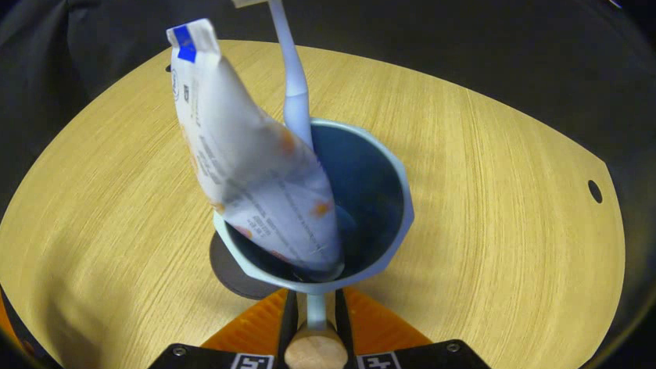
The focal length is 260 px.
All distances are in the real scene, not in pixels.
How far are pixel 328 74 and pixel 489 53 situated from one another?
0.249 metres

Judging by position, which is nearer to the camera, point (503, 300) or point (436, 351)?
point (436, 351)

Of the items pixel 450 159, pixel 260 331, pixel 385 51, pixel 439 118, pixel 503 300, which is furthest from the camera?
pixel 385 51

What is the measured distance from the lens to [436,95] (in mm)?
323

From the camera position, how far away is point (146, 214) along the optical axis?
0.201m

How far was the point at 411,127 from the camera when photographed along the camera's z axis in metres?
0.283

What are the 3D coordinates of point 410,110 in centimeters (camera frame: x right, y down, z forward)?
(10.7, -10.7, 30.0)

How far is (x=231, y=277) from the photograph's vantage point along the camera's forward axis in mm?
173

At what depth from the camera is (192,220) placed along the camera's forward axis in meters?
0.203

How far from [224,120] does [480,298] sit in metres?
0.247

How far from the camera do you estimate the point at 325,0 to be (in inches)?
10.57

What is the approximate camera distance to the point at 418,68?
34.6 centimetres

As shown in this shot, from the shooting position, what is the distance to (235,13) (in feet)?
1.057

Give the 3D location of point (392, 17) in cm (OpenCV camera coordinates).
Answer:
(9.7, -26.4, 26.9)

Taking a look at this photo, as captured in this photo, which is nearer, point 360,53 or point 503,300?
point 503,300

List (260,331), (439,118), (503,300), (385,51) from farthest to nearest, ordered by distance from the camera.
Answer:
1. (385,51)
2. (439,118)
3. (503,300)
4. (260,331)

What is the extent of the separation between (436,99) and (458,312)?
305 mm

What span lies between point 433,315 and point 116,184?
14.14 inches

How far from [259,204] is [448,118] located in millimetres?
308

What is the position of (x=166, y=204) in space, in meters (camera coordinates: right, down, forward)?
(-0.159, 0.023, 0.209)

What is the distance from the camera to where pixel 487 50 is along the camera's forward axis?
255 mm

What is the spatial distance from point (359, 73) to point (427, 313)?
35.3cm

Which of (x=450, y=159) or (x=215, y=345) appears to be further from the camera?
(x=450, y=159)
